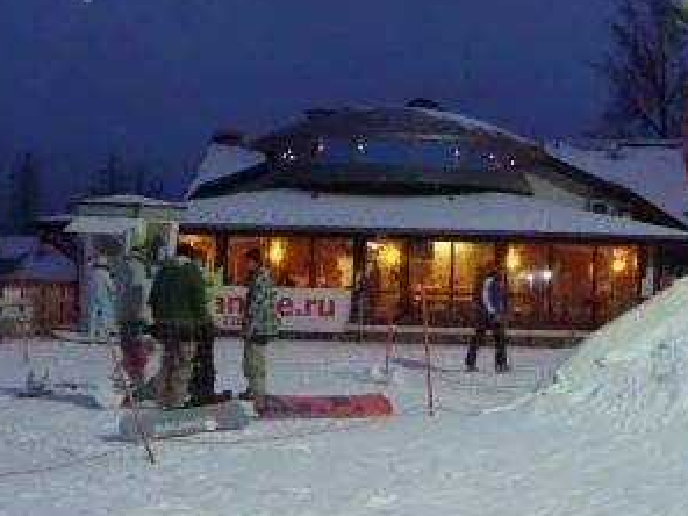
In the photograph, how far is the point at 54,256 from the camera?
65.9 metres

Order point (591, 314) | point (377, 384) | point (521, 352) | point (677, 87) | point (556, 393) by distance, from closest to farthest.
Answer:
point (556, 393)
point (377, 384)
point (521, 352)
point (591, 314)
point (677, 87)

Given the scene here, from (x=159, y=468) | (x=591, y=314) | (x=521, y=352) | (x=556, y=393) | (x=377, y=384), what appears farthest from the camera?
(x=591, y=314)

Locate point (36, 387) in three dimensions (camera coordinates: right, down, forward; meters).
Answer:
(-4.01, 1.67, 16.64)

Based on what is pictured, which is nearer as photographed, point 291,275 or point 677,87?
point 291,275

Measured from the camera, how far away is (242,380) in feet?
61.0

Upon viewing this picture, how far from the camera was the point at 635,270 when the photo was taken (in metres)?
36.9

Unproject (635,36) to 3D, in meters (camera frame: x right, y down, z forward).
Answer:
(13.38, -10.16, 55.78)

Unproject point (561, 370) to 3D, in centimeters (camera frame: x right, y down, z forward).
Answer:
(243, 126, 1384)

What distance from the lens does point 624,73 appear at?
5651 centimetres

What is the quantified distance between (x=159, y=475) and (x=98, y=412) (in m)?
4.43

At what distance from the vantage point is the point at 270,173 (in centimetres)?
4010

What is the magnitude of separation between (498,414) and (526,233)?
2202cm

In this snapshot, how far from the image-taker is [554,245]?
37353 mm

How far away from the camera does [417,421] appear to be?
13.3 metres

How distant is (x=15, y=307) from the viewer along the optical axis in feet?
99.5

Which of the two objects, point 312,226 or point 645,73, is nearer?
point 312,226

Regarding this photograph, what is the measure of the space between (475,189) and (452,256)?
2.91 metres

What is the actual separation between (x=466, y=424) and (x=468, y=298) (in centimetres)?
2339

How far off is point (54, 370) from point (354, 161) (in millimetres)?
19411

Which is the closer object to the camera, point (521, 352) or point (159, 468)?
point (159, 468)

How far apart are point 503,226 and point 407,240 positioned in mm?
3199

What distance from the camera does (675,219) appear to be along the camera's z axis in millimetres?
37558
